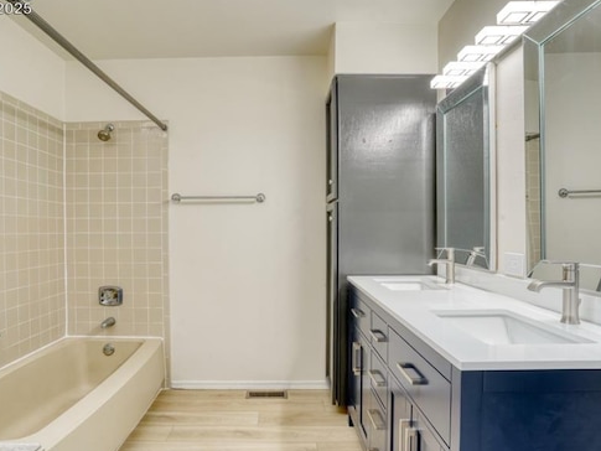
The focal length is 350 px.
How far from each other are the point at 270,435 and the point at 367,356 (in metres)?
0.78

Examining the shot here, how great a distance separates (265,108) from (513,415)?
7.28 feet

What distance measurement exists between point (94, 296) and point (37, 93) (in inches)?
55.3

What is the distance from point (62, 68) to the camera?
2397 millimetres

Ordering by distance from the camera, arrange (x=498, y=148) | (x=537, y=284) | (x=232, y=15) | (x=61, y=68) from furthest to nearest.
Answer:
(x=61, y=68), (x=232, y=15), (x=498, y=148), (x=537, y=284)

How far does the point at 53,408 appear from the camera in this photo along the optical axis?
199cm

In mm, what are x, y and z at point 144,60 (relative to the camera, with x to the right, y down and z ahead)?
(-1125, -1181, 2444)

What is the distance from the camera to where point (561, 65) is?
1258 mm

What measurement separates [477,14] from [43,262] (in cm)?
285

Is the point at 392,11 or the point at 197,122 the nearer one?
the point at 392,11

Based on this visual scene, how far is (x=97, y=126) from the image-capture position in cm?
242

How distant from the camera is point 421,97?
2.16m

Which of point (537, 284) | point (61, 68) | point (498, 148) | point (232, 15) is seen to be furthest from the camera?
point (61, 68)

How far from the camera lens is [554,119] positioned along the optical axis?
128 cm

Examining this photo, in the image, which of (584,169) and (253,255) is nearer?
(584,169)

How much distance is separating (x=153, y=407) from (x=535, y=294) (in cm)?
222

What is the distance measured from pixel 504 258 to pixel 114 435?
197 centimetres

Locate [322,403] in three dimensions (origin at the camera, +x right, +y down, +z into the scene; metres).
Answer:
(0.14, 1.18, 2.28)

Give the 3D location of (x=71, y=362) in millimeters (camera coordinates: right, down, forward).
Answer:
(-1571, 938, 2231)

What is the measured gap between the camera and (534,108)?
136 cm

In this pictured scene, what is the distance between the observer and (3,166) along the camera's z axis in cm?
183

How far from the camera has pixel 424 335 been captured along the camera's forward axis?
100 centimetres
